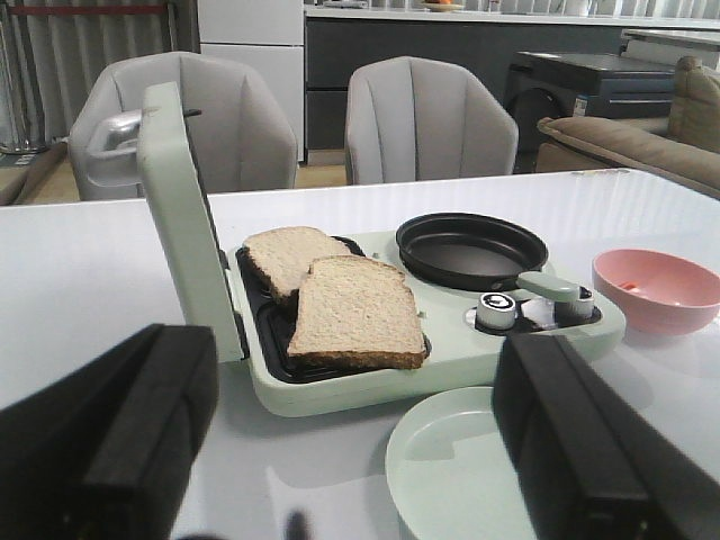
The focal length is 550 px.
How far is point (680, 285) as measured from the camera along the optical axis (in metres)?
0.634

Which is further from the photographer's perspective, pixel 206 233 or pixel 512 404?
pixel 206 233

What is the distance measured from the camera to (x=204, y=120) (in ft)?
4.291

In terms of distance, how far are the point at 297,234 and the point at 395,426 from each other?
24.5 centimetres

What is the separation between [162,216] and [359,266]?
0.236m

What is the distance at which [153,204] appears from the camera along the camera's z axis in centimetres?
32.1

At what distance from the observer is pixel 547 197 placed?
990 millimetres

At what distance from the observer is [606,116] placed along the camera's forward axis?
79.41 inches

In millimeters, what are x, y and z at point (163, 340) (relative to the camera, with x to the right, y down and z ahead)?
(-36, 18, 102)

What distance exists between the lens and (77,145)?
1.147 m

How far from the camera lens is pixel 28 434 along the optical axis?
0.231ft

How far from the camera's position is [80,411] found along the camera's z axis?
76mm

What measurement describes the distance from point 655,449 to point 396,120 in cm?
140.7

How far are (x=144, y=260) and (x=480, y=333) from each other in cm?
44.4

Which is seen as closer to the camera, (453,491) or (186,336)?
(186,336)

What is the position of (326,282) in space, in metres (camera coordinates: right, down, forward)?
(-0.031, 0.034, 0.499)

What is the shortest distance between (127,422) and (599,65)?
234.1cm

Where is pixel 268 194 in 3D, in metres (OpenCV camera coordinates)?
(-0.159, -0.087, 0.943)

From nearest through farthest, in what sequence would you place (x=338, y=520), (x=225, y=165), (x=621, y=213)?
1. (x=338, y=520)
2. (x=621, y=213)
3. (x=225, y=165)

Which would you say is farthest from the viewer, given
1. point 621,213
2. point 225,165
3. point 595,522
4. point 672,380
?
point 225,165

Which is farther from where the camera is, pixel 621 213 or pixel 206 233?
pixel 621 213

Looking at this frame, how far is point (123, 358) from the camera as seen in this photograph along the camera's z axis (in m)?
0.091

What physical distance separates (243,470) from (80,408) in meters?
0.367
